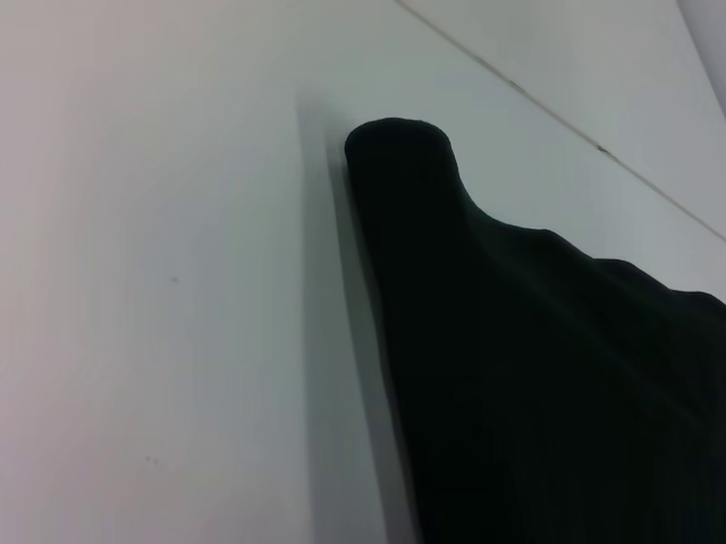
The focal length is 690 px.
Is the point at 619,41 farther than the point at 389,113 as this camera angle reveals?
Yes

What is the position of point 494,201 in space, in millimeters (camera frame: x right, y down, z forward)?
(63, -34, 315)

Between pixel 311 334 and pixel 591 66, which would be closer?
pixel 311 334

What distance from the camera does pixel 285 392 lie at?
0.185m

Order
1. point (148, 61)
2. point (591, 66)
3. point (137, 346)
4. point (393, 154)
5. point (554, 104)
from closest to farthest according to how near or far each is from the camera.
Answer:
1. point (137, 346)
2. point (148, 61)
3. point (393, 154)
4. point (554, 104)
5. point (591, 66)

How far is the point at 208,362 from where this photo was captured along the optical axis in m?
0.171

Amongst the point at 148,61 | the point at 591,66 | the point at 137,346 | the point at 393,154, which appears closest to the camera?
the point at 137,346

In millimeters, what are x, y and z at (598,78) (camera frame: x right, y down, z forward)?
(174, -142, 501)

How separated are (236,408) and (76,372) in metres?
0.040

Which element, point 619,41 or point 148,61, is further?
point 619,41

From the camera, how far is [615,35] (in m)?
0.577

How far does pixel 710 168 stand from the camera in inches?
25.13

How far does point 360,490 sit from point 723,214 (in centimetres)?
54.0

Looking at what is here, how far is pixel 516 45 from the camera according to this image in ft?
1.346

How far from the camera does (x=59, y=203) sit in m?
0.159

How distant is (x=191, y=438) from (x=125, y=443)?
0.016 metres

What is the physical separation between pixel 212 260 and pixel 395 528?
9.0 cm

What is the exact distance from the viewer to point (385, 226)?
24.0cm

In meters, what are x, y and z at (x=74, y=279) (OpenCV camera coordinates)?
(-0.062, 0.001, 0.155)

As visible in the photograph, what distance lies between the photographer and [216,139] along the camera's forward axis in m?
0.203

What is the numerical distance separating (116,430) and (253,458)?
3.6 cm

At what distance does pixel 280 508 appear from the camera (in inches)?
6.65

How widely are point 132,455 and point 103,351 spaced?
23mm
